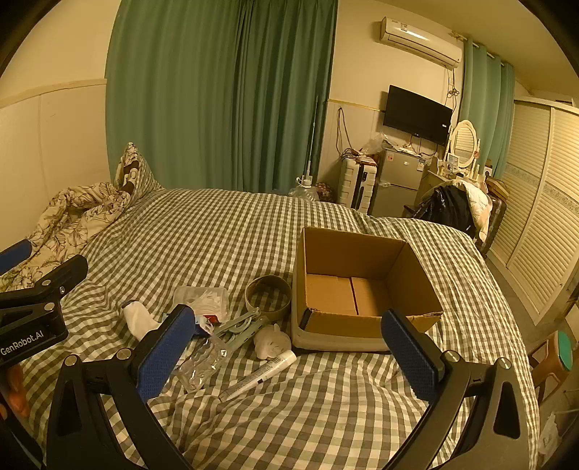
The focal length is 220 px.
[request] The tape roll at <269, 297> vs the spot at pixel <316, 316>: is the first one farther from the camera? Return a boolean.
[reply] true
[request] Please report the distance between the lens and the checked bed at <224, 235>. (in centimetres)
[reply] Estimated at 53.5 centimetres.
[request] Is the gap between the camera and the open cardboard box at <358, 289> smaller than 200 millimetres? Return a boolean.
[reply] false
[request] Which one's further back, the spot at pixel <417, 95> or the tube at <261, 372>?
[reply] The spot at pixel <417, 95> is more distant.
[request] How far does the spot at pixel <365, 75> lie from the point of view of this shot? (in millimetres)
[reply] Approximately 1603 millimetres.
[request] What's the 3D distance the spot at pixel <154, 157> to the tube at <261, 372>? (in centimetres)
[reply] About 123.5 centimetres apart.
